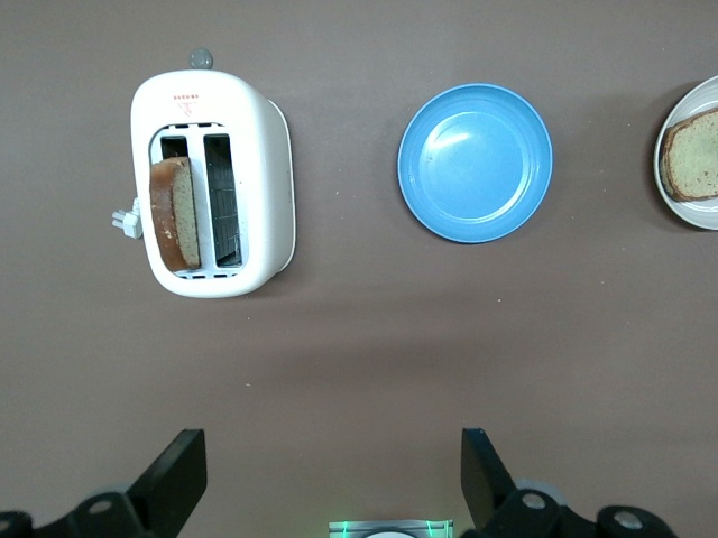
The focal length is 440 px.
(1) Identify the smaller object in real life: the round blue plate at (475, 150) or the bread slice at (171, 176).
Solution: bread slice
(2) Moving the round blue plate at (475, 150) so it sits at the bread slice: farther from the camera, or closer to the camera?
Solution: closer
(3) Taking the round blue plate at (475, 150) as the reference point, is the bread slice to the right or to the left in the picture?
Solution: left
